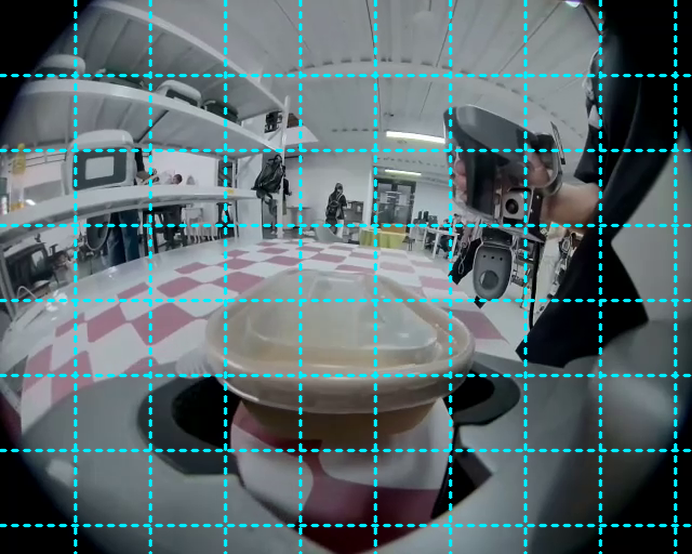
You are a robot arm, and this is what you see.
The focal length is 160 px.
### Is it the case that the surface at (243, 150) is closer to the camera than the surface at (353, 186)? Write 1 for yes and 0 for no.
1

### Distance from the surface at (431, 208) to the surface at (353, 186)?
2.82 m

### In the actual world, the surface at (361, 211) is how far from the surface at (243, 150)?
4.19 m

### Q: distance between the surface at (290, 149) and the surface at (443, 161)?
4.80 m

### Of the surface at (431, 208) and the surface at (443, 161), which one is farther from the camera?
The surface at (431, 208)

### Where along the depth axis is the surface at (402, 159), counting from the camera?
4.62 m

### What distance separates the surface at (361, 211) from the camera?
4.96 m

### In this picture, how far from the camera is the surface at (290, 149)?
4.09 m

